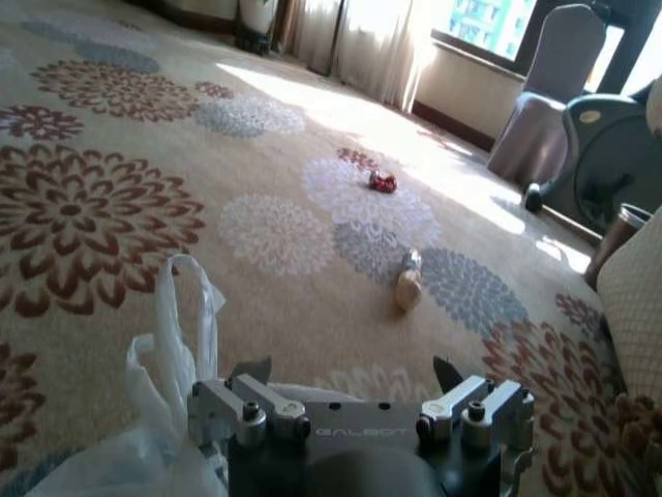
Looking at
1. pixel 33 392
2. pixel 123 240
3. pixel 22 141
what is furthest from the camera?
pixel 22 141

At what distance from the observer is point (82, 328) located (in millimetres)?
550

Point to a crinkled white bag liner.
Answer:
[170,352]

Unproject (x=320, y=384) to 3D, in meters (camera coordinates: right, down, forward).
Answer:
(-0.029, 0.175, 0.618)

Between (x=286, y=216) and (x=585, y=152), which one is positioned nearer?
(x=286, y=216)

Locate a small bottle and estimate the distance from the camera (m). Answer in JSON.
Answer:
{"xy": [411, 282], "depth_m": 0.847}

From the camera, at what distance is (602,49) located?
7.738 ft

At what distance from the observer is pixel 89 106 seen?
1.145 meters

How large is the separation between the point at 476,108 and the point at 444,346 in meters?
2.439

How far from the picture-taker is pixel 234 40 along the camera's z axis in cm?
289.3

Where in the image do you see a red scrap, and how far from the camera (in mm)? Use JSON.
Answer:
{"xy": [383, 183], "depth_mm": 1401}

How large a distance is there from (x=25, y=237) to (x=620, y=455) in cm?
125.6

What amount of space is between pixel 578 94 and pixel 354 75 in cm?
176.2

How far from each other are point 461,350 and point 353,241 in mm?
391

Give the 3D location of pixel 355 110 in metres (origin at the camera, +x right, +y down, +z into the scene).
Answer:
(0.138, -0.775, 2.377)

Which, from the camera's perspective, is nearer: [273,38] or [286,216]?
[286,216]

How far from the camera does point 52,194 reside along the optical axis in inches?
29.99

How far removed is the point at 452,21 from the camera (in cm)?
289.5

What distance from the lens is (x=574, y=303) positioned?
1.178 m

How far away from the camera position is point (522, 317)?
1010 mm
